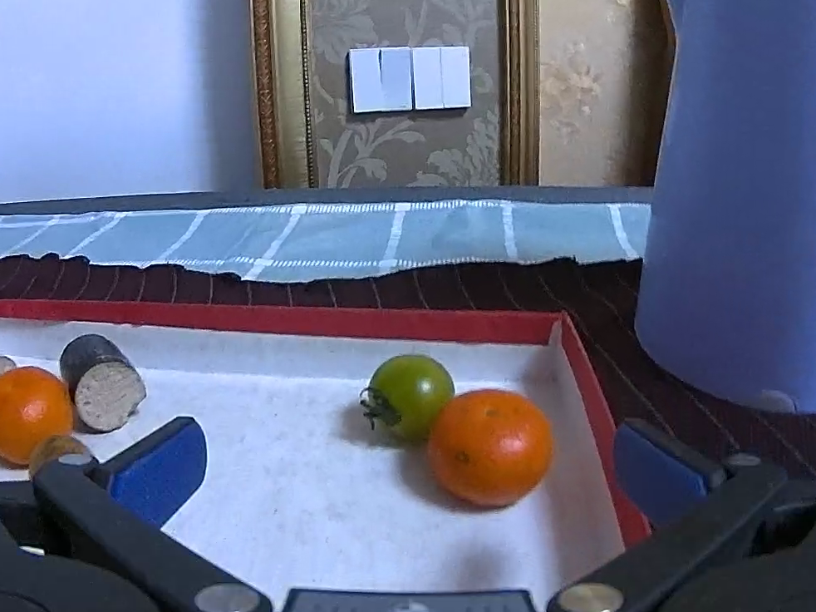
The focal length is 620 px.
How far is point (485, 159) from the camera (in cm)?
92.5
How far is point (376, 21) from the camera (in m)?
0.820
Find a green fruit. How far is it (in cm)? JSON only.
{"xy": [408, 391], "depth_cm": 23.0}
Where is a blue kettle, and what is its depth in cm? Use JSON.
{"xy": [791, 237], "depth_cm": 23.0}
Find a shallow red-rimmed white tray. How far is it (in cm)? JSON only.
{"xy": [306, 500], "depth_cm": 21.0}
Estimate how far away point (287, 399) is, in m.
0.271
